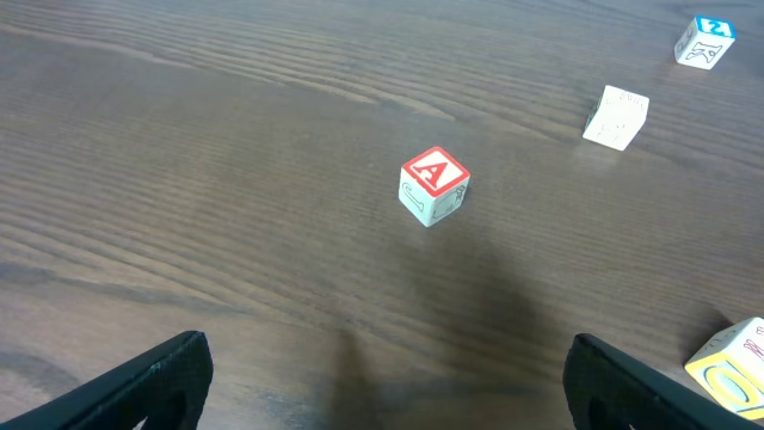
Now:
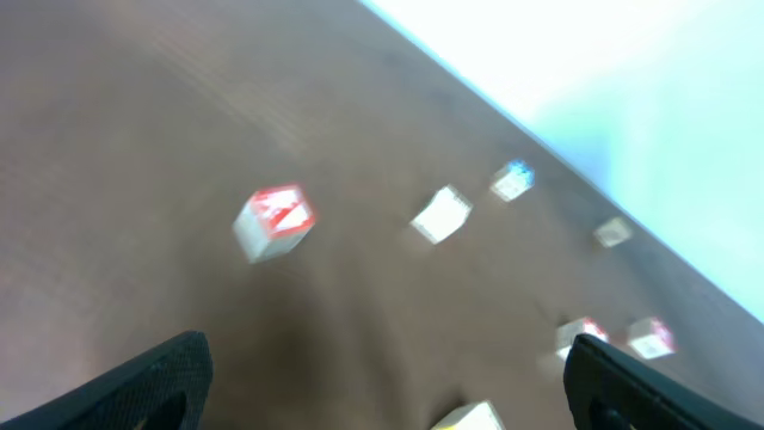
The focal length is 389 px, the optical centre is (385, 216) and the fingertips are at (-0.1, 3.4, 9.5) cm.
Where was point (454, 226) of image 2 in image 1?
[637, 122]
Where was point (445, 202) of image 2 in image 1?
[615, 101]
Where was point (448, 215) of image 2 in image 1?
[626, 114]
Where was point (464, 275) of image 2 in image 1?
[673, 174]
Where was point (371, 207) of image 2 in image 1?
[530, 136]
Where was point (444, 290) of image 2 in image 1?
[652, 199]
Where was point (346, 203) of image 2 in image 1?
[501, 141]
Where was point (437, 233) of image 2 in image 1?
[619, 139]
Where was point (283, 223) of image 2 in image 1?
[442, 178]
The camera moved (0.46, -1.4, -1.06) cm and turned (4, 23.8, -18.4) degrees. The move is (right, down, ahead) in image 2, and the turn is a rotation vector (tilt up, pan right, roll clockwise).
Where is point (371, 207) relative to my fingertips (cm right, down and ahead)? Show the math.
Match in image 1: (530, 136)
Lens distortion: small
Without the rotation = (530, 136) rotated by (-4, -23.8, 18.4) degrees = (376, 189)
Parallax in y = 189 - 207 = -18 px
Pixels from centre = 189 - 216 = -27 px
Depth = (focal length * move down - pixels from centre * move ahead) / parallax = (389 * (-1.4) - (-27) * (-1.06)) / (-18) = (-544.6 - 28.62) / (-18) = -573.22 / (-18) = 31.8 cm
Right of the camera = (x - centre x) * depth / focal length = (371 - 385) * 31.8 / 389 = -1.1 cm
Down from the camera = (y - centre y) * depth / focal length = (207 - 216) * 31.8 / 389 = -0.7 cm
Offset = (right, down, depth) - fingertips = (-1.1, -0.7, 31.8) - (-0.1, 3.4, 9.5) = (-1.0, -4.1, 22.3) cm
Between the fingers? no
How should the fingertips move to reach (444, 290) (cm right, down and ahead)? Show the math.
Match in image 1: (652, 199)
Lens distortion: small
Without the rotation = (652, 199) rotated by (-4, -23.8, 18.4) degrees = (451, 275)
Parallax in y = 275 - 290 = -15 px
Pixels from centre = 275 - 216 = 59 px
Depth = (focal length * move down - pixels from centre * move ahead) / parallax = (389 * (-1.4) - 59 * (-1.06)) / (-15) = (-544.6 - (-62.54)) / (-15) = -482.06 / (-15) = 32.1 cm
Right of the camera = (x - centre x) * depth / focal length = (444 - 385) * 32.1 / 389 = 4.9 cm
Down from the camera = (y - centre y) * depth / focal length = (290 - 216) * 32.1 / 389 = 6.1 cm
Offset = (right, down, depth) - fingertips = (4.9, 6.1, 32.1) - (-0.1, 3.4, 9.5) = (5.0, 2.7, 22.6) cm
Between the fingers? no
